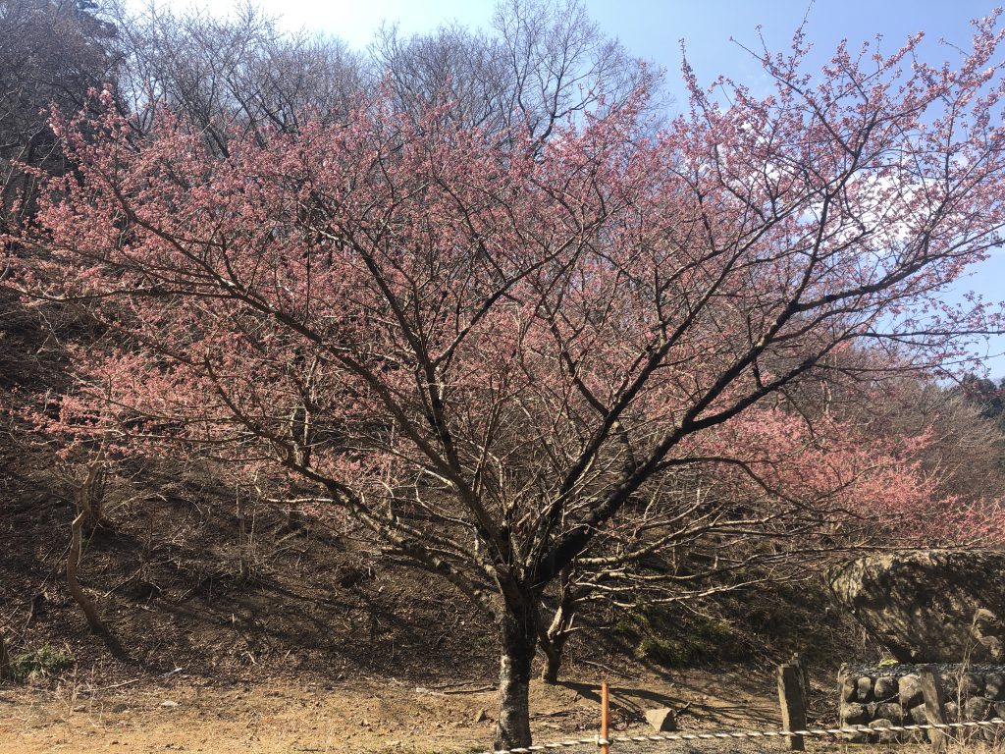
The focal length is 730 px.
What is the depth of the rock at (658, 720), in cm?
647.3
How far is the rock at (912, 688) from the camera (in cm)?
621.9
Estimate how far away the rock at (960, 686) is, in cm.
607.0
